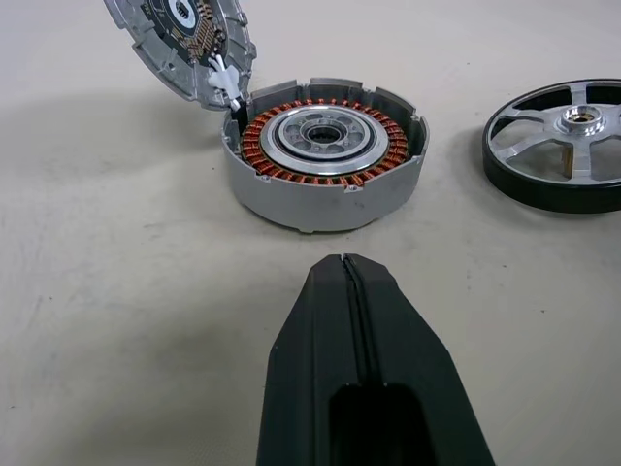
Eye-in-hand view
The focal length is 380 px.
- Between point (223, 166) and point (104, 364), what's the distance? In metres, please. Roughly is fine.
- 0.11 m
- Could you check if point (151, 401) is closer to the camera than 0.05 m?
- No
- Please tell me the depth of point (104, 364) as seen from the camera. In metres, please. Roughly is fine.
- 0.12 m
